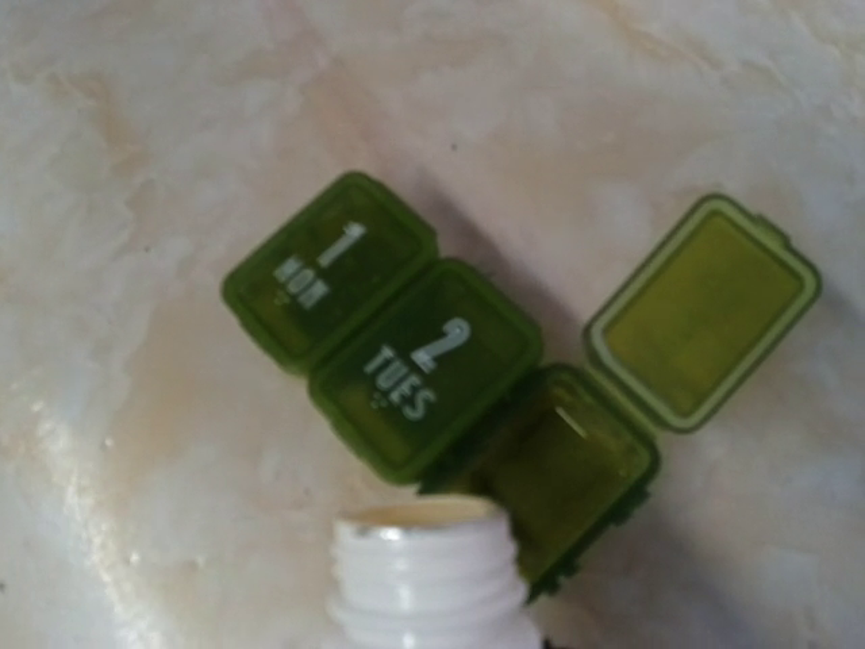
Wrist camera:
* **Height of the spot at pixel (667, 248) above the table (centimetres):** 3
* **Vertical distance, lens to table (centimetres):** 15
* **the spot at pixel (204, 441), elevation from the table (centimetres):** 0
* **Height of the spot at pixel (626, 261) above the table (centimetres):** 0
